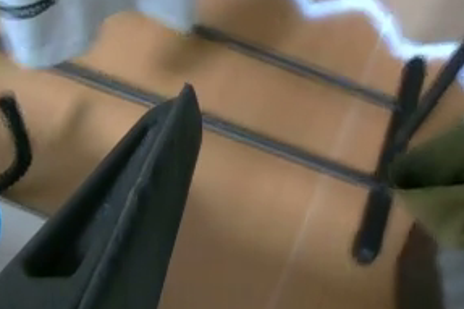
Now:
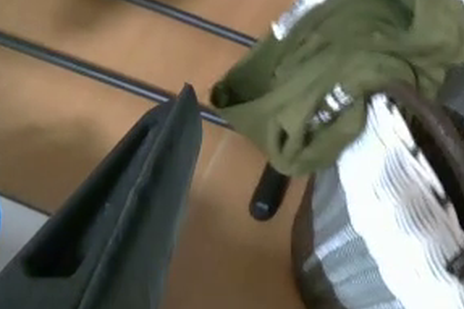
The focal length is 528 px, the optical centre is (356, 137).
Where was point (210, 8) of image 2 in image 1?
[297, 49]
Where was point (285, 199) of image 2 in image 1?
[384, 242]
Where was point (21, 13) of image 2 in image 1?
[120, 55]
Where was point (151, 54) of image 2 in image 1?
[246, 95]
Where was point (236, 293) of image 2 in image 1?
out of view
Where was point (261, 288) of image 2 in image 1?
out of view
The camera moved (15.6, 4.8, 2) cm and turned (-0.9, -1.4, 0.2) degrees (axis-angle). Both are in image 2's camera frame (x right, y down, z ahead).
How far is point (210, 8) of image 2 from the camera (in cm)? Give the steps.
In image 1: (297, 49)
Lens distortion: small
With the camera's turn undone = (297, 49) rotated by (0.9, 1.4, -0.2) degrees = (310, 41)
Disparity in x = 310 − 210 = 100 px
Pixels from centre = 310 − 356 = -46 px
Depth = (focal length × move right − pixels from centre × move ahead) ÷ disparity = (528 × 15.6 − (-46) × 2) ÷ 100 = (8236.8 − (-92)) ÷ 100 = 8328.8 ÷ 100 = 83.3 cm
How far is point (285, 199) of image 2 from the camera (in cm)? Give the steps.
In image 1: (384, 242)
Lens distortion: small
With the camera's turn undone = (384, 242) rotated by (0.9, 1.4, -0.2) degrees = (397, 233)
Disparity in x = 397 − 285 = 112 px
Pixels from centre = 397 − 356 = 41 px
Depth = (focal length × move right − pixels from centre × move ahead) ÷ disparity = (528 × 15.6 − 41 × 2) ÷ 112 = (8236.8 − 82) ÷ 112 = 8154.8 ÷ 112 = 72.8 cm
